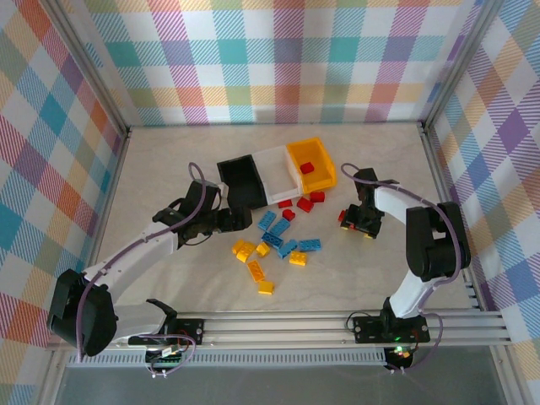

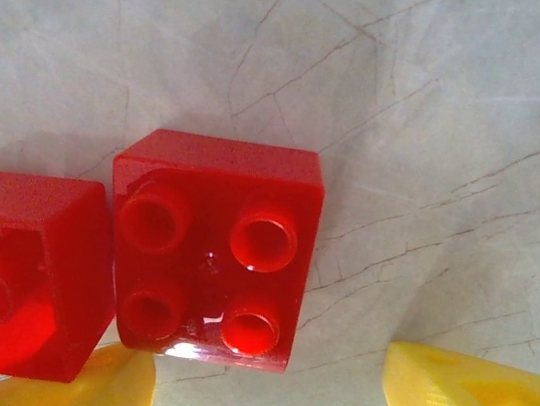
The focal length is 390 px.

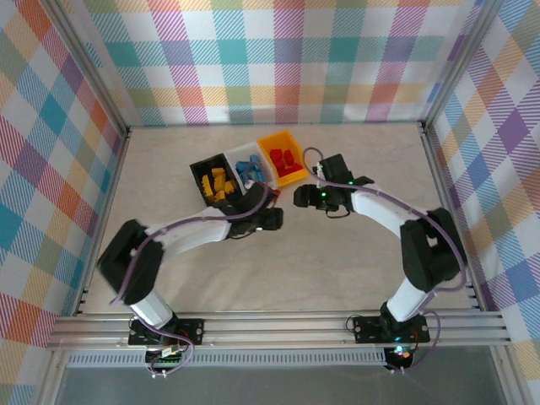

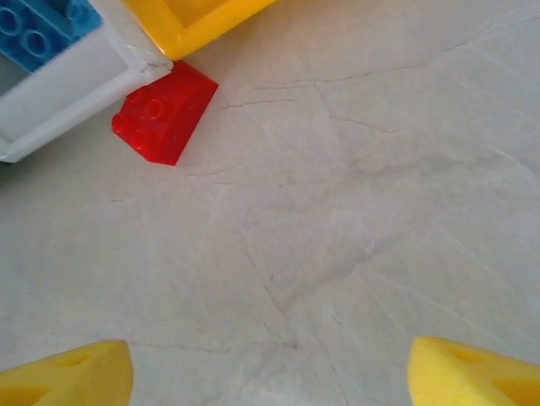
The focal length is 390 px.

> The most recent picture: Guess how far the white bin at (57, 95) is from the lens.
18.8 cm.
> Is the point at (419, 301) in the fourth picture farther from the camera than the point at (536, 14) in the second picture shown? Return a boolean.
True
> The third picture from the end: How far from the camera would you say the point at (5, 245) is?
6.3 cm.
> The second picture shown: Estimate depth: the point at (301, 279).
6.3 cm.
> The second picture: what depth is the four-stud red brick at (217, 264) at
6.3 cm.
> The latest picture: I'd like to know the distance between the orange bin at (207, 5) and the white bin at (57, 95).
8.8 cm.
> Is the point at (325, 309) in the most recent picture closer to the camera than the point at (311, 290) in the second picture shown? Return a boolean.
False
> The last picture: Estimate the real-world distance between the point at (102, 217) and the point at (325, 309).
13.9 cm.
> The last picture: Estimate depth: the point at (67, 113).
19.1 cm.
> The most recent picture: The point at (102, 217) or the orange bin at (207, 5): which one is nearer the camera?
The orange bin at (207, 5).
